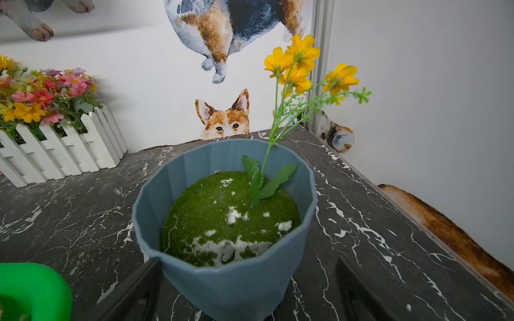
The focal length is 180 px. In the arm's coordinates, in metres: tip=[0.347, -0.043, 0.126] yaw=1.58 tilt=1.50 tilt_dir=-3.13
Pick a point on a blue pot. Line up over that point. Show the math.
Blue pot: pixel (230, 278)
Where the gripper would land: (251, 274)
Gap right in the image: about -0.013 m
Gap up in the image: about 0.001 m
Image right, in the arm's axes = (cos(yaw), sin(yaw)) = (cos(1.58), sin(1.58)) = (-0.009, 1.000)
Image up, in the arm's axes = (-sin(yaw), cos(yaw)) = (-1.000, -0.009)
Move = gap right * image right + gap up * image up = -0.013 * (-0.009, 1.000) + 0.001 * (-1.000, -0.009) = (-0.001, -0.013) m
Goal = tip + move = (0.347, -0.043) + (-0.001, -0.013) = (0.346, -0.056) m
Length of the move = sqrt((-0.001)^2 + (-0.013)^2) = 0.013 m
Lined up before the move (within 0.02 m)? 0.013 < 0.02, so yes
